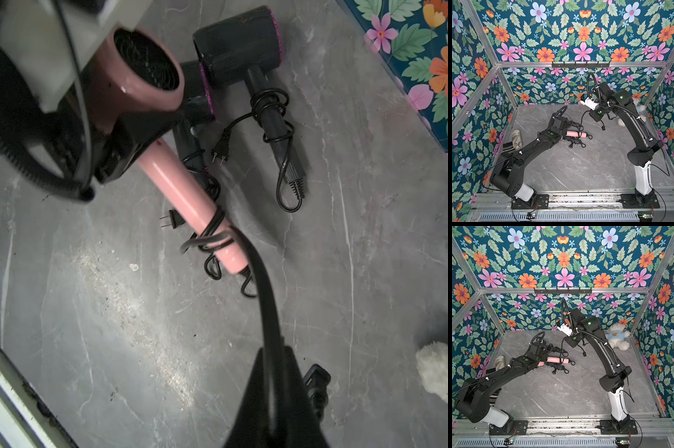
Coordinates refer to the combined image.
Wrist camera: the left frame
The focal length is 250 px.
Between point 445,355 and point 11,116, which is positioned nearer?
point 11,116

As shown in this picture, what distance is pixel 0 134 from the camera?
0.534 ft

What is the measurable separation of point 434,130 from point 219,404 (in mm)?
549

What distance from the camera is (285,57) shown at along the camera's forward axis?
1.327 feet

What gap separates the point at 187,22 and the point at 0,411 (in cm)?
58.3

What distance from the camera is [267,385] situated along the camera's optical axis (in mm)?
72

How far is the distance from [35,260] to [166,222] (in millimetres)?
184

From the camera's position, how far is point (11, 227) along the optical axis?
0.411 metres

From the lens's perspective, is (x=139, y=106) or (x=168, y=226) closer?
(x=139, y=106)

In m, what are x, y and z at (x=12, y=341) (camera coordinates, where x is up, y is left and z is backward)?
(-0.148, 0.282, -0.403)

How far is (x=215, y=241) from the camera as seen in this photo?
0.274 metres

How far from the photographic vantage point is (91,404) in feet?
1.291

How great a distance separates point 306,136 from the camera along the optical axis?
395mm

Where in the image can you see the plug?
(317, 382)

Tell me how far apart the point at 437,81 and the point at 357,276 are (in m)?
0.310

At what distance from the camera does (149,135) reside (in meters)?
0.202

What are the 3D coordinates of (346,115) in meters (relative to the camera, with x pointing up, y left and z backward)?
(0.174, -0.210, -0.395)
